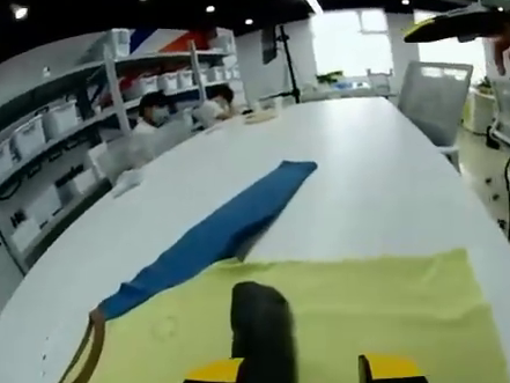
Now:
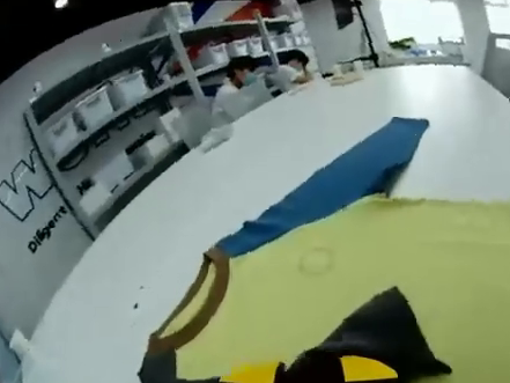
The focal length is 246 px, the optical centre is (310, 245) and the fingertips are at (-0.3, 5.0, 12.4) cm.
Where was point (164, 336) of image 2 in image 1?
out of view
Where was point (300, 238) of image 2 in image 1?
[157, 305]
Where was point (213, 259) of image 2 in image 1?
[94, 321]
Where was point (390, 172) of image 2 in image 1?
[244, 235]
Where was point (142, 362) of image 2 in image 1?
out of view
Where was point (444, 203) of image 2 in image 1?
[299, 264]
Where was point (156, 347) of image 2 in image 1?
out of view
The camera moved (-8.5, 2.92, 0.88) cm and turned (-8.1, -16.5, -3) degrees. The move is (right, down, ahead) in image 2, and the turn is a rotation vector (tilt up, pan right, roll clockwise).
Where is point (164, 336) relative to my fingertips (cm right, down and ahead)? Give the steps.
In image 1: out of view, so can't triangulate
Estimated depth ≈ 20.9 cm
Right of the camera ≈ -14.9 cm
Down from the camera ≈ 9.3 cm
Offset = (right, down, depth) − fingertips = (-14.9, 9.3, 20.9) − (-0.3, 5.0, 12.4) = (-14.6, 4.3, 8.5) cm
Between the fingers? no
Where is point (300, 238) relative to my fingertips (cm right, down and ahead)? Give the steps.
In image 1: (157, 305)
Lens distortion: too large to triangulate
Estimated depth ≈ 25.9 cm
Right of the camera = (x − centre x) × depth / focal length = (300 − 310) × 25.9 / 246 = -1.1 cm
Down from the camera = (y − centre y) × depth / focal length = (238 − 245) × 25.9 / 246 = -0.7 cm
Offset = (right, down, depth) − fingertips = (-1.1, -0.7, 25.9) − (-0.3, 5.0, 12.4) = (-0.8, -5.7, 13.5) cm
Between the fingers? no
